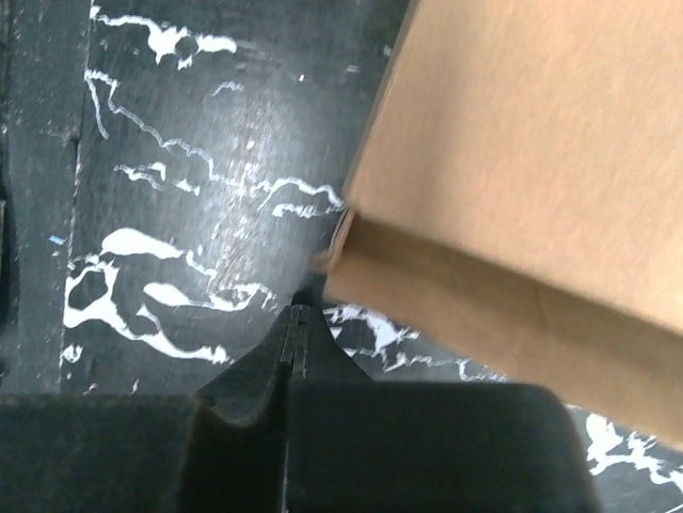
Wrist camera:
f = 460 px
Q1. Figure out whether the cardboard seen at (557, 234) lies left or right of the hand. Tell me briefly.
A1. It's right for the cardboard seen at (557, 234).

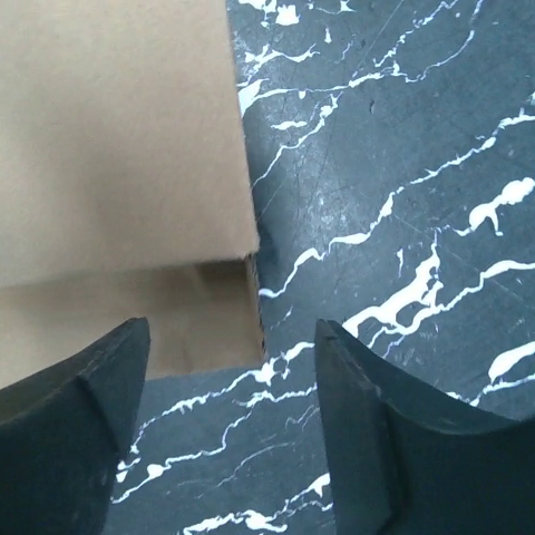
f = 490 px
Q2. Figure out whether the cardboard seen at (18, 203) lies left or right of the hand. Tell me briefly.
A2. It's left for the cardboard seen at (18, 203).

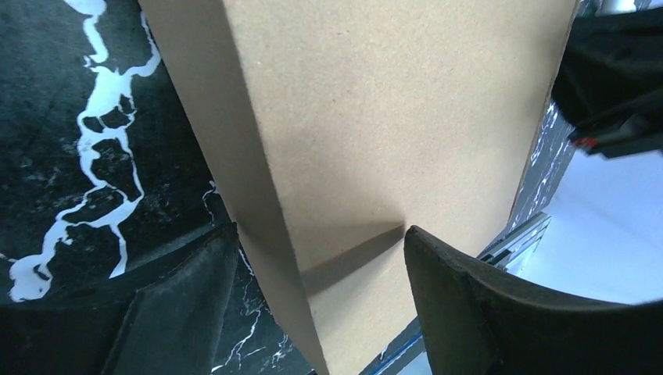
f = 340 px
Q3. Figure out whether the cardboard seen at (364, 103) lies left or right of the hand. Tell me briefly.
A3. It's right for the cardboard seen at (364, 103).

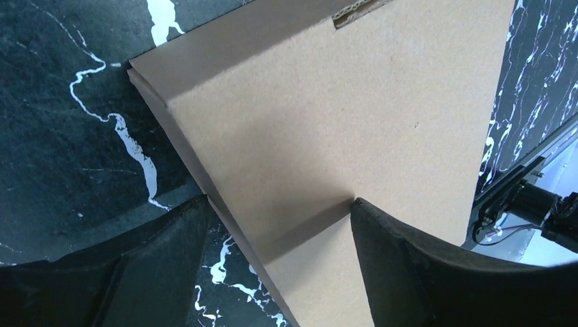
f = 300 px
Q4. Figure out whether the cardboard seen at (315, 114) lies left or right of the hand. Tell me briefly.
A4. It's right for the cardboard seen at (315, 114).

